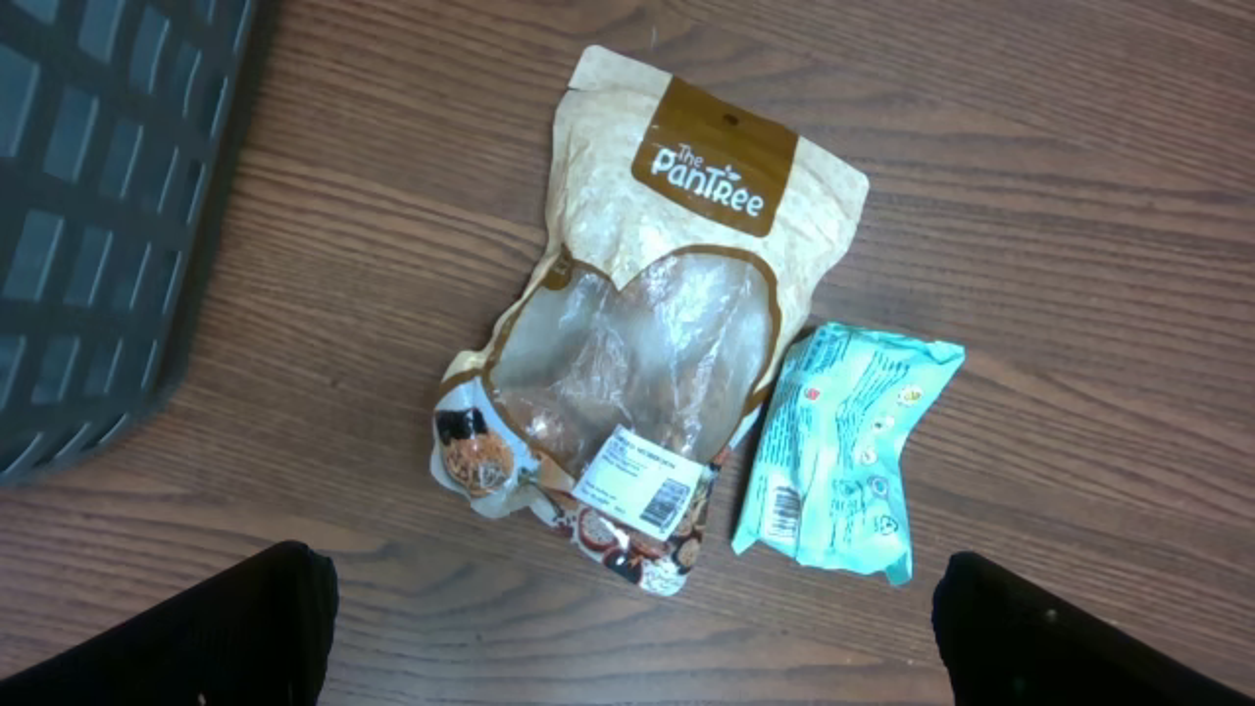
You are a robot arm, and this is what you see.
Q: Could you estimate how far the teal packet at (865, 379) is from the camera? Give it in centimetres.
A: Its depth is about 28.5 centimetres.
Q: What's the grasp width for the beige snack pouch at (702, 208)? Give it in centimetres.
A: About 12.0 centimetres, judging by the image.
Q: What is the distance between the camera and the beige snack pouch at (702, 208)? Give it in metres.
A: The camera is 0.284 metres from the beige snack pouch at (702, 208).
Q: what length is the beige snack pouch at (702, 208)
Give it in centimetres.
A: Estimated 21.1 centimetres.
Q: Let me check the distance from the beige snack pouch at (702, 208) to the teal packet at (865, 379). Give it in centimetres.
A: That's roughly 10.5 centimetres.
